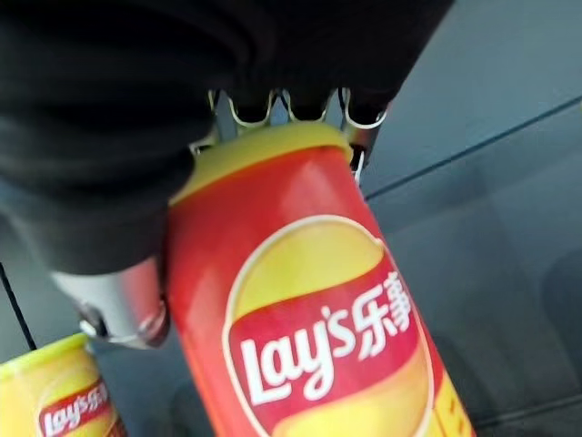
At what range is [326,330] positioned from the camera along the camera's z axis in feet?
0.246

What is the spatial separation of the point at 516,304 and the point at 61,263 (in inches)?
10.99

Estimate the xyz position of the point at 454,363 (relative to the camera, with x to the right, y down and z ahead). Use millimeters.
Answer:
(141, 105, 230)

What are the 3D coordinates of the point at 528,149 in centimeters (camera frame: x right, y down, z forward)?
(18.1, -5.9, 20.6)

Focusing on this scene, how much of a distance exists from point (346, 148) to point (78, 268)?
8.5 centimetres

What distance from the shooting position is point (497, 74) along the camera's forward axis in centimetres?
20.7

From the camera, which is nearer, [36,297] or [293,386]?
[293,386]

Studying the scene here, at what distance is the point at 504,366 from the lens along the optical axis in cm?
22.2

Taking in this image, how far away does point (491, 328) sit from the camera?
0.222 meters

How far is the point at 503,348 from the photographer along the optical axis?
0.221m

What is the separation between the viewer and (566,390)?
0.707ft

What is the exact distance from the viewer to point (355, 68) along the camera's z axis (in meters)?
0.066

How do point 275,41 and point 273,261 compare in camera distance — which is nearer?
point 275,41

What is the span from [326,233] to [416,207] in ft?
0.580

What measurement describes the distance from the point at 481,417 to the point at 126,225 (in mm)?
297

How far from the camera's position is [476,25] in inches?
8.16

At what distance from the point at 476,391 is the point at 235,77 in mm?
284

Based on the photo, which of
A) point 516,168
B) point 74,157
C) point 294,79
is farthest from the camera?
point 516,168

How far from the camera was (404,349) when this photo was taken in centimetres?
7.9

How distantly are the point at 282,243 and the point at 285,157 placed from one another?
0.98 inches

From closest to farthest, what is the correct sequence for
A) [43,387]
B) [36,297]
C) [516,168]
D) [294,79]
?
[294,79] < [43,387] < [516,168] < [36,297]

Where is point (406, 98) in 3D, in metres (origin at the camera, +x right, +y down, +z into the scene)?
(0.100, -0.103, 0.223)
